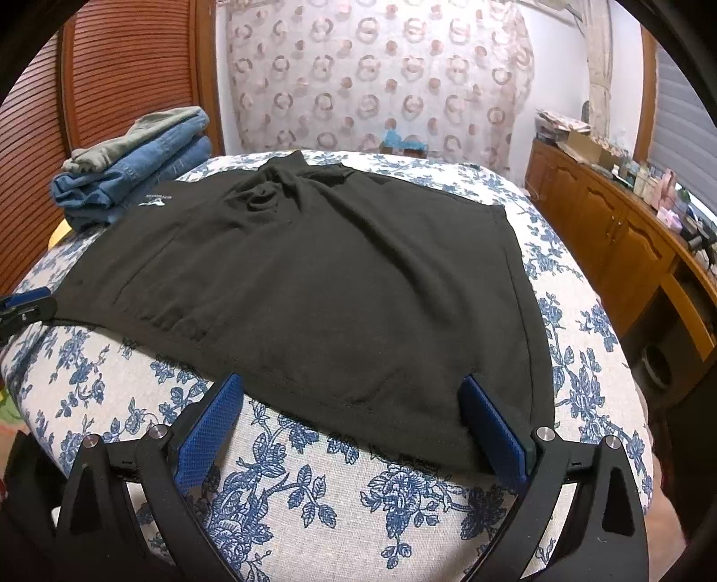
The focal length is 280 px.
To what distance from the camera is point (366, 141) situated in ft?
6.040

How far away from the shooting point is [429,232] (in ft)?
0.666

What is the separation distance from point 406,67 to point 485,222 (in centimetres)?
195.1

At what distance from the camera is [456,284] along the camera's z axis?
0.150m

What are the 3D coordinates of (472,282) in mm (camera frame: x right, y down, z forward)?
(74, -9, 157)

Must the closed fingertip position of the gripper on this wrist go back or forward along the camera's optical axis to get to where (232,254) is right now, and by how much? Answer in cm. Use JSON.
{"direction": "forward", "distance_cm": 4.9}

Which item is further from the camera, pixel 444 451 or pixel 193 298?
pixel 193 298

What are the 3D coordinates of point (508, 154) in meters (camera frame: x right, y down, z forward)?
(1.185, -1.070, 1.626)

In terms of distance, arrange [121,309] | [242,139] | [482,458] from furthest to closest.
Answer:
[242,139] → [121,309] → [482,458]

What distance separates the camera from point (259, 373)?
0.379 feet

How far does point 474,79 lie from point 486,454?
7.075ft

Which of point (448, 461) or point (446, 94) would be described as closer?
point (448, 461)

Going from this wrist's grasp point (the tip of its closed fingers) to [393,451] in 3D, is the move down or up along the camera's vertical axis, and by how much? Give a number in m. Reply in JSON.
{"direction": "down", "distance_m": 0.025}

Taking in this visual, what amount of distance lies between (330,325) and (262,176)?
207 mm

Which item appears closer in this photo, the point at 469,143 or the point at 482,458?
the point at 482,458

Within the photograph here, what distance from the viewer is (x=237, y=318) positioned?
137 mm

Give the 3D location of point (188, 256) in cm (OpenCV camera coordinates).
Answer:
(-12.1, -3.0, 18.0)

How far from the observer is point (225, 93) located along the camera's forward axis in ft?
5.343

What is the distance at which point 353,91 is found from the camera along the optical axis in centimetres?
158.8

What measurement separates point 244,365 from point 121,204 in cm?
32.5

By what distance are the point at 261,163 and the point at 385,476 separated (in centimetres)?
40.3

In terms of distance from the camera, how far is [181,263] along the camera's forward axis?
0.175 meters

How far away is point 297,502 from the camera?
3.18 inches

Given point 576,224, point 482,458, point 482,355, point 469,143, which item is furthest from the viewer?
point 469,143

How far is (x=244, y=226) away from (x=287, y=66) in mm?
2120

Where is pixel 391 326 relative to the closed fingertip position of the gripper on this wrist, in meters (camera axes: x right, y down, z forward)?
(0.019, -0.022, 0.006)

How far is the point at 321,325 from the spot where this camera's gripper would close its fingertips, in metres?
0.028
